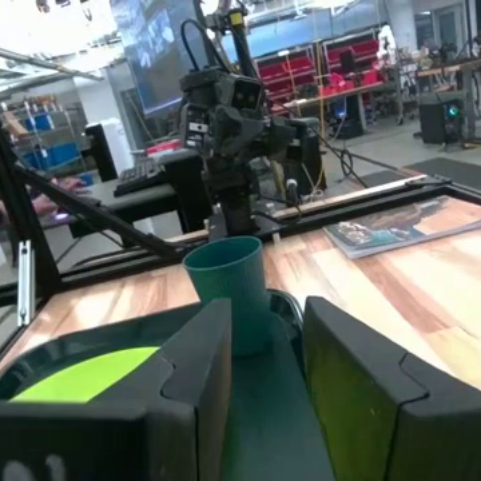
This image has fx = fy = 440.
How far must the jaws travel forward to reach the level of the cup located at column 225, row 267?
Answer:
28.0 cm.
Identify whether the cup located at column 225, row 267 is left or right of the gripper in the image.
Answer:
Left.
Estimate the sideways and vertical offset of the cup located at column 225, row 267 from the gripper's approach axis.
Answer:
Left: 1.2 cm and down: 10.9 cm.
